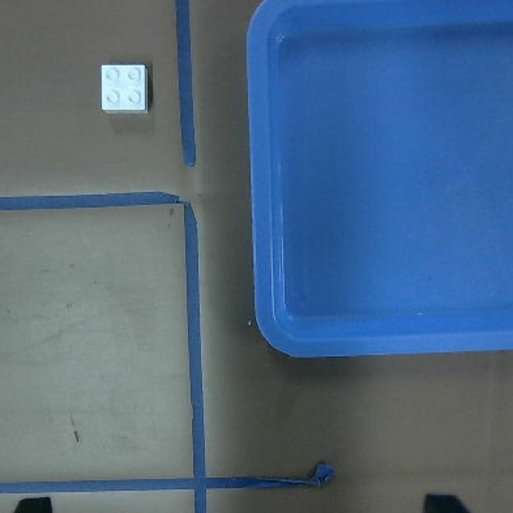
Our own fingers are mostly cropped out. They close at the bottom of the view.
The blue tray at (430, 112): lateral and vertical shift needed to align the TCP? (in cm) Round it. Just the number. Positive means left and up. [-16, 15]
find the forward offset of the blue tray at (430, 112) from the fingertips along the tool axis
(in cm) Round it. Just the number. 32
